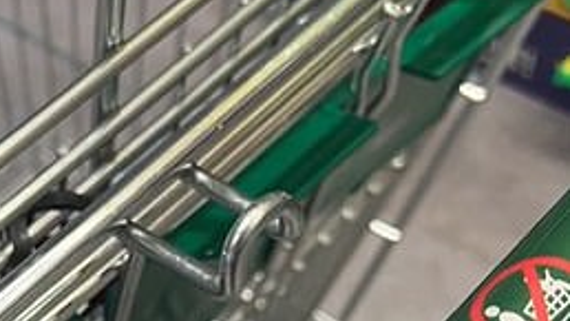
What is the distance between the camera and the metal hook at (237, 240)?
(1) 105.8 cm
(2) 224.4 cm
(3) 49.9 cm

3

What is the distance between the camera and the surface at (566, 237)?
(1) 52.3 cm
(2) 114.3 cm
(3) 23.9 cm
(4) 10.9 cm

1

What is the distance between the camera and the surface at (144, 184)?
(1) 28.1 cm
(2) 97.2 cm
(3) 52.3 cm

3

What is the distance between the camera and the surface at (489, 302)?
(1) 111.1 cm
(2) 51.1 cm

2

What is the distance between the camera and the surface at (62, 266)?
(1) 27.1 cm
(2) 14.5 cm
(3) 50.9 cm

3

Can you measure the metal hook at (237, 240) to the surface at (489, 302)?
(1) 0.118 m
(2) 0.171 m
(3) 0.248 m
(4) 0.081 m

4

